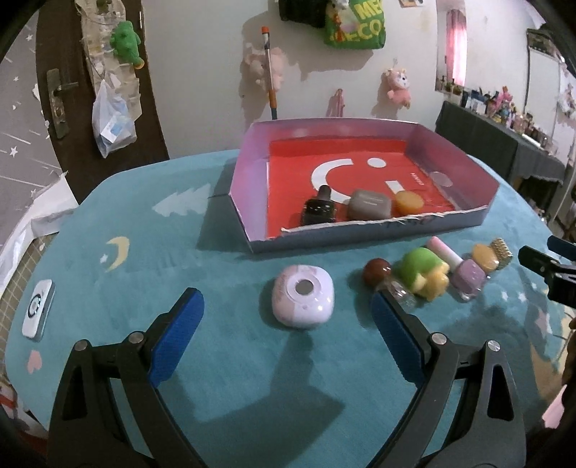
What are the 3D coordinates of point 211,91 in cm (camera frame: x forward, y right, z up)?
(101.3, -41.3, 76.8)

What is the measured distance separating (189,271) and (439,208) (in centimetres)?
31.3

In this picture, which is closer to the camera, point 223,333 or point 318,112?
point 223,333

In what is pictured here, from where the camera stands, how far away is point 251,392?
0.12 m

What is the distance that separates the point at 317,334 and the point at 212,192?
240 millimetres

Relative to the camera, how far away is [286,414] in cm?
10.8

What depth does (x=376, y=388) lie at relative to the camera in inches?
4.51

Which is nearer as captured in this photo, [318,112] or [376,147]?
[376,147]

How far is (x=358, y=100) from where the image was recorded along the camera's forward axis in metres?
1.10

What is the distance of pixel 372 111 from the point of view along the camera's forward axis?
1.14 meters

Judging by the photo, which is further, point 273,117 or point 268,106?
point 268,106

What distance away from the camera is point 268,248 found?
20.8cm

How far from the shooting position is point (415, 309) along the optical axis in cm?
15.6

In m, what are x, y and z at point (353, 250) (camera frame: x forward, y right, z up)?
(0.210, 0.066, -0.020)

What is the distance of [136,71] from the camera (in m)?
0.71

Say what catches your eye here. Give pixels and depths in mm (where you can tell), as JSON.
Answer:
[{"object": "door", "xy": [72, 90]}, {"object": "orange disc", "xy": [409, 202], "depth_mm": 235}, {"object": "black bottle", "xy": [320, 209], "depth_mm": 218}, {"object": "grey case", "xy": [369, 205], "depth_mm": 226}]

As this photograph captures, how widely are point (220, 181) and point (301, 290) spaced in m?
0.24

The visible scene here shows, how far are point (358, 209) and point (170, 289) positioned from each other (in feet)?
0.68
